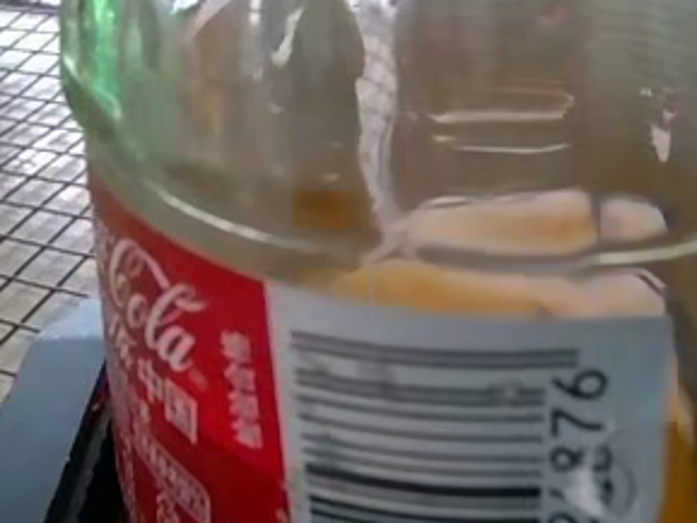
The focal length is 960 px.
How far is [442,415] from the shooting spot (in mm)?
54

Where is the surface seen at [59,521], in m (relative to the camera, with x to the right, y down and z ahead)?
(-0.019, 0.017, 0.063)

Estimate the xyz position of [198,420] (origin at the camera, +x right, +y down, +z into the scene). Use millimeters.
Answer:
(-9, 9, 57)

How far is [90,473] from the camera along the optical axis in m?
0.066

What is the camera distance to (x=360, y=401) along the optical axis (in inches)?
2.12

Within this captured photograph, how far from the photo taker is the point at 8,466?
66 millimetres

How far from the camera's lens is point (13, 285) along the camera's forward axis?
0.219 meters

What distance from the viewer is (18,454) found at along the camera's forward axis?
0.066 metres

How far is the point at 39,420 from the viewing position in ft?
0.225

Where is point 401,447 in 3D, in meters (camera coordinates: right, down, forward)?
(0.003, 0.010, 0.054)

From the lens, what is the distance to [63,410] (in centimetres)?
6.9

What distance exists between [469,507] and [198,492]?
17 mm

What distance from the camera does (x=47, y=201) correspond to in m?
0.248
